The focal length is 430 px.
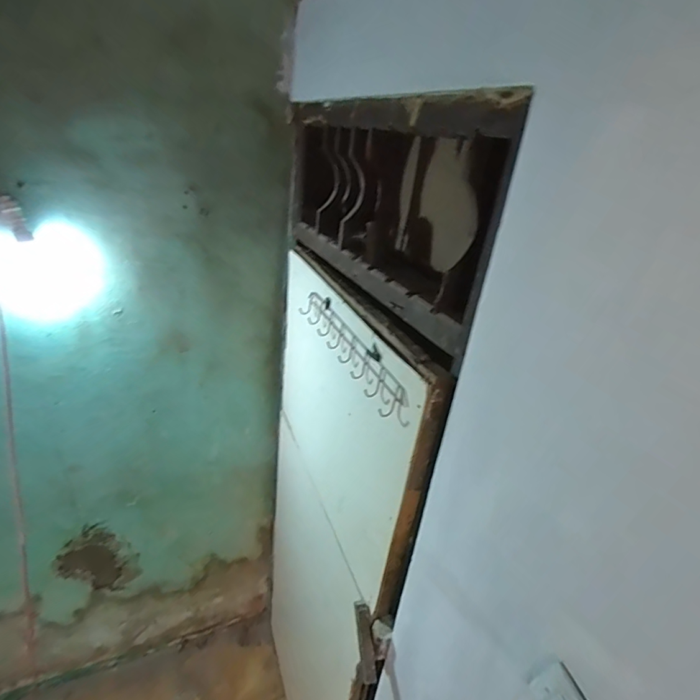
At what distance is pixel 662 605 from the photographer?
1.431ft

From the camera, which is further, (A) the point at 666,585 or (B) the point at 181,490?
(B) the point at 181,490

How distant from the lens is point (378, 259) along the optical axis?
95.4 cm

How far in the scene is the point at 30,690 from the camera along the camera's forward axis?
152.0 cm

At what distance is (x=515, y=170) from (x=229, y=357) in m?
1.05

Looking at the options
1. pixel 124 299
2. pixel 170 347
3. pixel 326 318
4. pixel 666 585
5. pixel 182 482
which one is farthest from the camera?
pixel 182 482

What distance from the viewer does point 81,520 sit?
4.486 ft

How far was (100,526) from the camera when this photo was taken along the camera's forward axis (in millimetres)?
1402

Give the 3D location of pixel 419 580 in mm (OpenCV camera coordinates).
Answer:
(121, 400, 743)

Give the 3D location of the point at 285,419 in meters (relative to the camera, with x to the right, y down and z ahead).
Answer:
(-0.224, 0.242, 1.490)

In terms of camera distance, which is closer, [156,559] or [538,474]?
[538,474]

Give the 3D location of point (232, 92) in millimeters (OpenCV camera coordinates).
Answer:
(-329, -720, 1195)

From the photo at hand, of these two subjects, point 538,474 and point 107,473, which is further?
point 107,473

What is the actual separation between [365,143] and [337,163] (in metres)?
0.17

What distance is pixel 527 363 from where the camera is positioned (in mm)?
512

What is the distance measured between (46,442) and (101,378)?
24.6cm

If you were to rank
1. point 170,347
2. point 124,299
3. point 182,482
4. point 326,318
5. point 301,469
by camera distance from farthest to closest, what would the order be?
1. point 301,469
2. point 182,482
3. point 170,347
4. point 124,299
5. point 326,318

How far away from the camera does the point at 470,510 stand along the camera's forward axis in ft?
2.05

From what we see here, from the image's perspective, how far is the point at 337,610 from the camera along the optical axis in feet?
5.53

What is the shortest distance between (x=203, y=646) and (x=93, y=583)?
63.0 centimetres

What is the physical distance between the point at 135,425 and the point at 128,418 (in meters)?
0.04

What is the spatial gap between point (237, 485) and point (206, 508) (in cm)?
14.0

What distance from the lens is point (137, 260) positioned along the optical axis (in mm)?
1156
